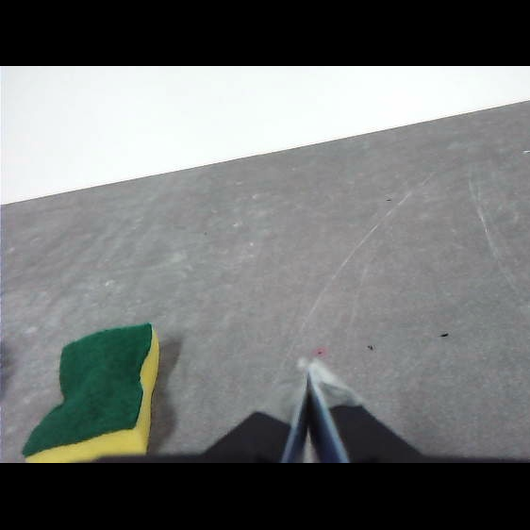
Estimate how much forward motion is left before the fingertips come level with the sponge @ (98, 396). ~11.0 cm
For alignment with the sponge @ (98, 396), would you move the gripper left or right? left
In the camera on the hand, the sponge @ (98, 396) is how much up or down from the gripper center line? down by 8.6 cm
